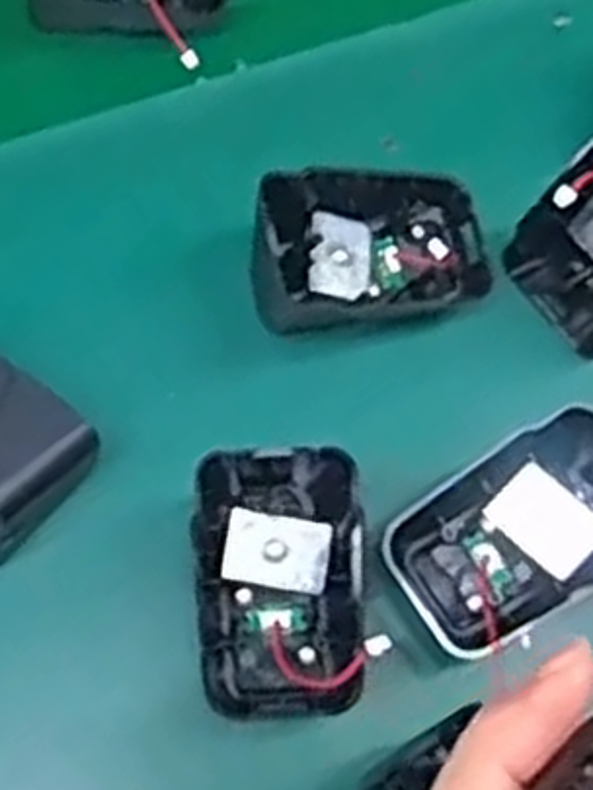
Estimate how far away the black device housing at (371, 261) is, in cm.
40.9
